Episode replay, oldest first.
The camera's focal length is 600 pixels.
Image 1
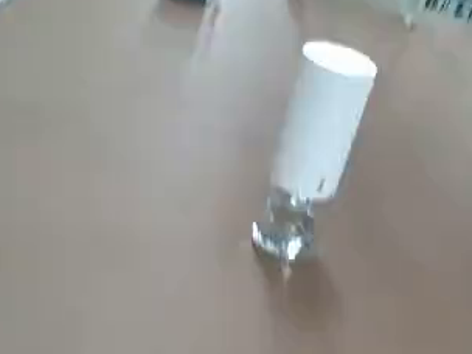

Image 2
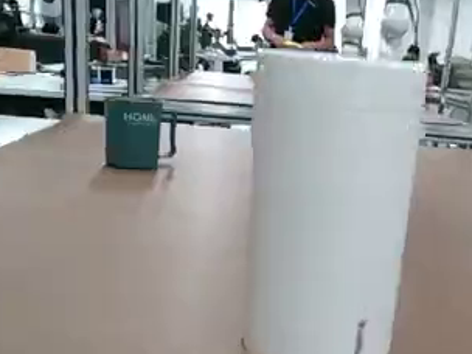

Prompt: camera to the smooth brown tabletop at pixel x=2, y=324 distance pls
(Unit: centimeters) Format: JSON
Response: {"value_cm": 39.6}

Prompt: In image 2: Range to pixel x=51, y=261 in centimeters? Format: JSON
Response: {"value_cm": 51.6}

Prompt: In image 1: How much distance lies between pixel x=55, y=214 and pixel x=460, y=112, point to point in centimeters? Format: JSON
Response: {"value_cm": 70.2}

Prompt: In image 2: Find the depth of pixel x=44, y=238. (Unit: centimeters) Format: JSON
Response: {"value_cm": 57.6}

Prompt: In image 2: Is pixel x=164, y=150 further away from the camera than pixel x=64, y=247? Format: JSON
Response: {"value": true}

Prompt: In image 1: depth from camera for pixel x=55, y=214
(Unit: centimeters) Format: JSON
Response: {"value_cm": 53.2}

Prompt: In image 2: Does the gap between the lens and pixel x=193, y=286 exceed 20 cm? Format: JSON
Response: {"value": true}

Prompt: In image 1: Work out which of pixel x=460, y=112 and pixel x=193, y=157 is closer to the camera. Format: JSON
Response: {"value": "pixel x=193, y=157"}

